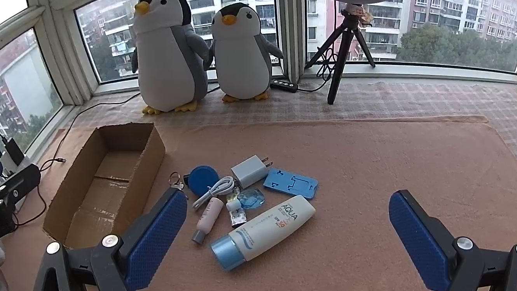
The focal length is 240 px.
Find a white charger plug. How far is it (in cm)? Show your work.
Pixel: (250, 170)
Edges: (236, 179), (266, 162)
Size in the image = sqrt((266 - 236)^2 + (179 - 162)^2) = 34 px
Actual size ≈ 5.3 cm
Depth = focal length * actual size / size in the image = 240 * 5.3 / 34 = 37.4 cm
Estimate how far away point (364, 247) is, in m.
0.27
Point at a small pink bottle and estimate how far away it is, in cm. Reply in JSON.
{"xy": [209, 216], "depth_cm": 29.8}
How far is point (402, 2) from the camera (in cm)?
51.7
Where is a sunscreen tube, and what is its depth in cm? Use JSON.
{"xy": [274, 225], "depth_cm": 27.9}
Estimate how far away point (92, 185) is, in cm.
34.3
